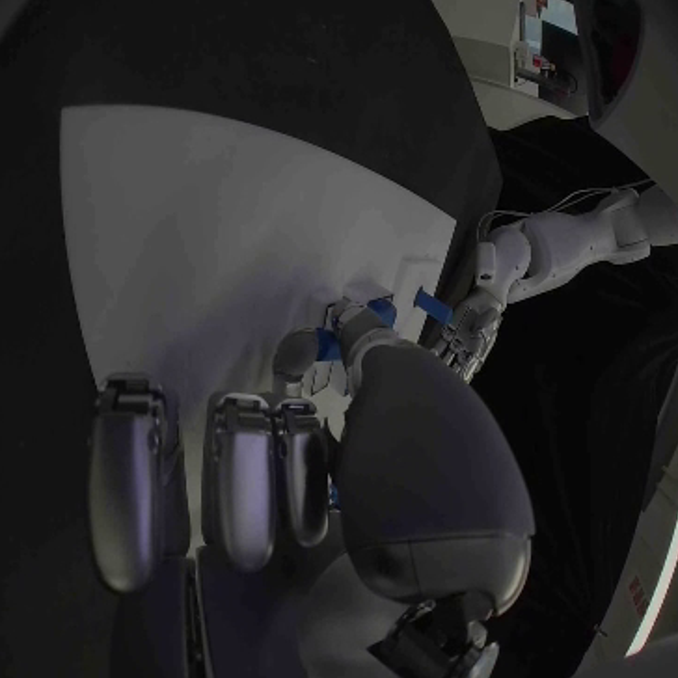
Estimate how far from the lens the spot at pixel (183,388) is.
It's roughly 0.100 metres from the lens.
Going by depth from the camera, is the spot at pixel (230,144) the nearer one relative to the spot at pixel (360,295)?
Yes
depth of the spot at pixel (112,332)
That's 0.067 metres.
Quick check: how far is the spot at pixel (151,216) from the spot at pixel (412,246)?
The distance is about 0.216 metres.
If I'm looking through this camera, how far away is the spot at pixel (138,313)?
Its depth is about 0.074 metres.
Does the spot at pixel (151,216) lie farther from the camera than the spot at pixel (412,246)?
No
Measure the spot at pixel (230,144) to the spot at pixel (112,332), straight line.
0.070 metres or so.
